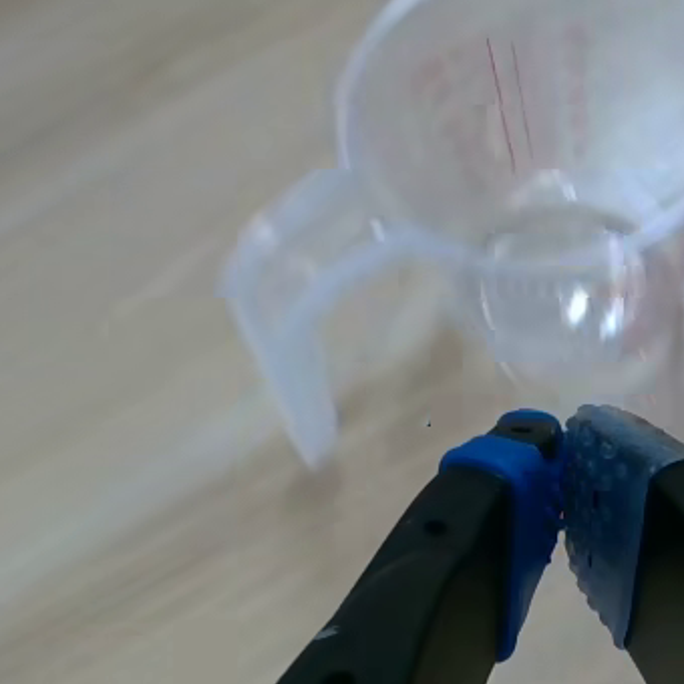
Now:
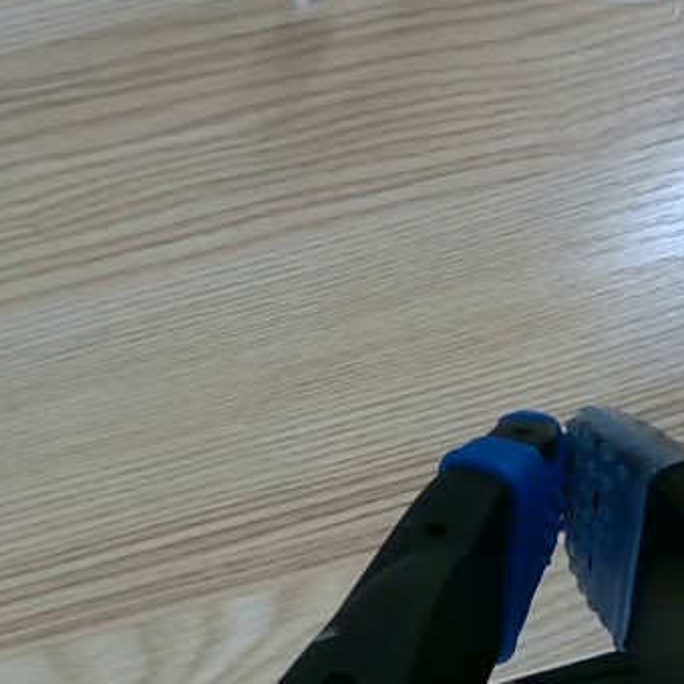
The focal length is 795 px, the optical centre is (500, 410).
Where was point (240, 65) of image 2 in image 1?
[269, 525]
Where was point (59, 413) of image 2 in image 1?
out of view
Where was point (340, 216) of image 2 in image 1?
hidden
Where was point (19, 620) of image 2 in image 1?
out of view
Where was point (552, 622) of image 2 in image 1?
out of view
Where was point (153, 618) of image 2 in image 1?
out of view
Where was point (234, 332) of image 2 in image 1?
out of view
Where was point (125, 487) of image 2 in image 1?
out of view
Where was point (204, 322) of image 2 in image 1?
out of view
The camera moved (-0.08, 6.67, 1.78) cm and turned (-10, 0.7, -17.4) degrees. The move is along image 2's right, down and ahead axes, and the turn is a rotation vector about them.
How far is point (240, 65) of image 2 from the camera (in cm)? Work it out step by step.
Match in image 1: (269, 525)
Lens distortion: small
Corrected for the turn = (269, 525) rotated by (10, -0.7, 17.4) degrees = (256, 312)
Shift in y = 312 - 65 = 247 px
Pixels from centre = 312 - 410 = -98 px
Depth = (focal length * move down - pixels from centre * move ahead) / shift = (795 * 6.67 - (-98) * 1.78) / 247 = (5302.65 - (-174.44)) / 247 = 5477.09 / 247 = 22.2 cm
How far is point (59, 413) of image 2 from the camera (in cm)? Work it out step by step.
Match in image 1: out of view, so can't triangulate
Estimated depth: about 19.6 cm
